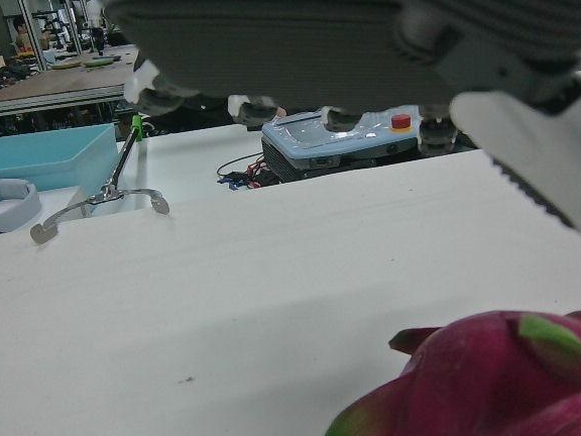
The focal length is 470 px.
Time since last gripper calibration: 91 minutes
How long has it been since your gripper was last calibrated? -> It has been 91 minutes since my gripper was last calibrated.
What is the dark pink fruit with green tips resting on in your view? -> The fruit is resting on a white tabletop.
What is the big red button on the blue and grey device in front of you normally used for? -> It is normally used to stop a machine quickly in an emergency.
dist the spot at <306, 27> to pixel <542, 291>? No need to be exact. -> 0.34 m
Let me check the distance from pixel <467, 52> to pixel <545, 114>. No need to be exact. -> 0.02 m
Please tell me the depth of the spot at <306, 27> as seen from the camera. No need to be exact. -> 0.08 m
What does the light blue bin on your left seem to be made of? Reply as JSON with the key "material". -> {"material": "plastic"}
